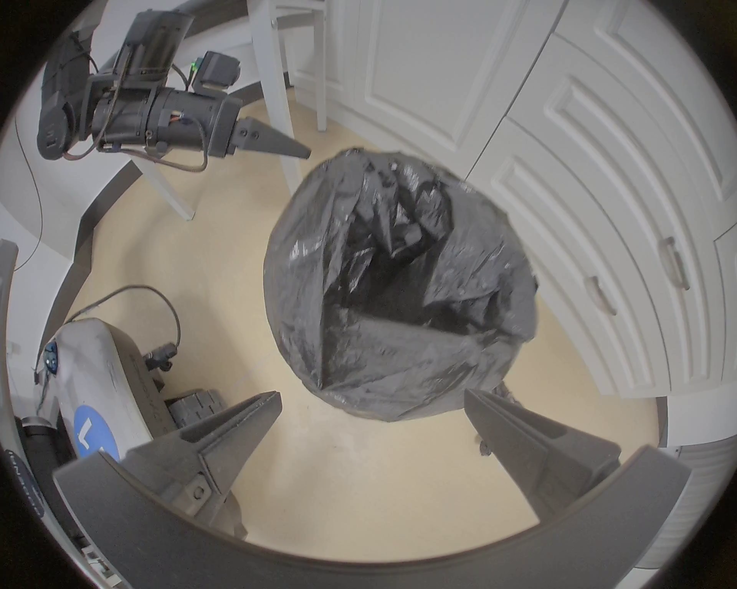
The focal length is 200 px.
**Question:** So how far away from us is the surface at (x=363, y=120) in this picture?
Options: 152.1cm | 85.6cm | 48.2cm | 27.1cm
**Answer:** 48.2cm

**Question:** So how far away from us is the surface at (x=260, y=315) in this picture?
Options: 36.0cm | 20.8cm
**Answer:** 36.0cm

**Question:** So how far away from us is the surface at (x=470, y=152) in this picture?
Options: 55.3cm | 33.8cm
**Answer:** 33.8cm

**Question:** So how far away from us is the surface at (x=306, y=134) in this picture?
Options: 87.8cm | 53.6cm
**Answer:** 53.6cm

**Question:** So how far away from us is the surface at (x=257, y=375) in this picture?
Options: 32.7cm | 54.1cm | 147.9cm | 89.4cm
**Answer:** 32.7cm

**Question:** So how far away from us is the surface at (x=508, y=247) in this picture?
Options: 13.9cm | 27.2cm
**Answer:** 13.9cm

